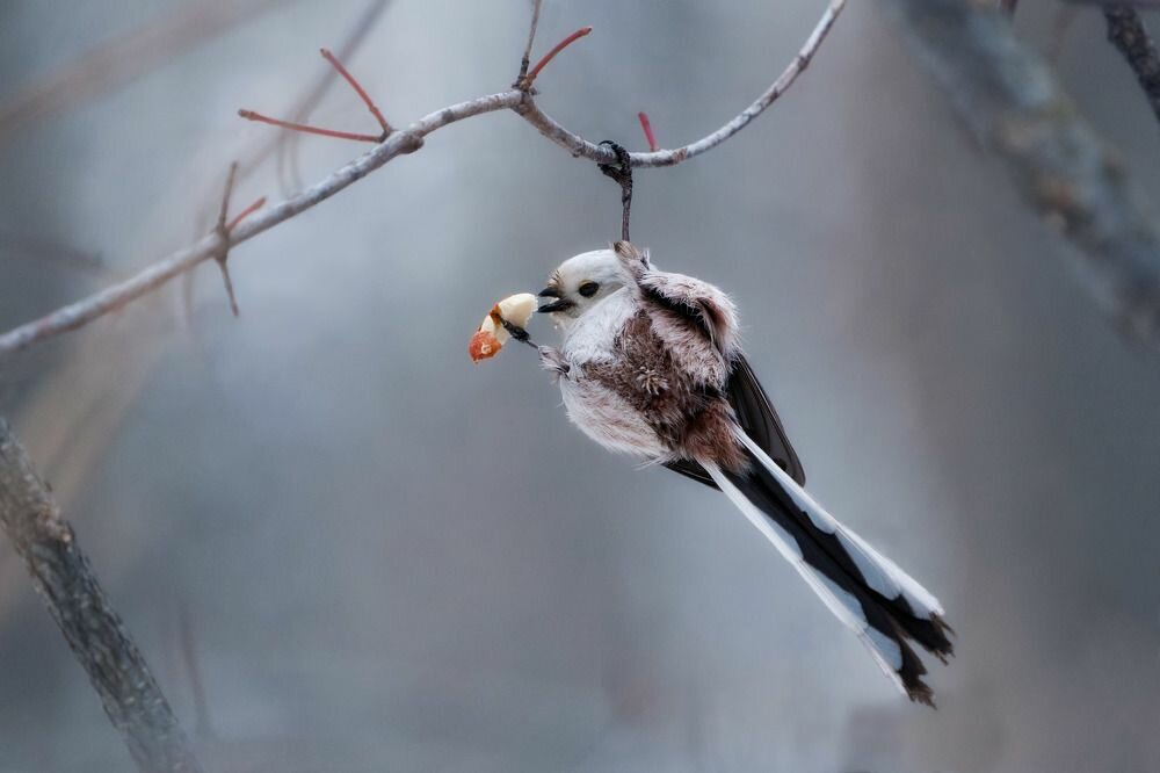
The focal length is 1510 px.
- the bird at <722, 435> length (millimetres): 135
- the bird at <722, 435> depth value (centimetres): 34.9
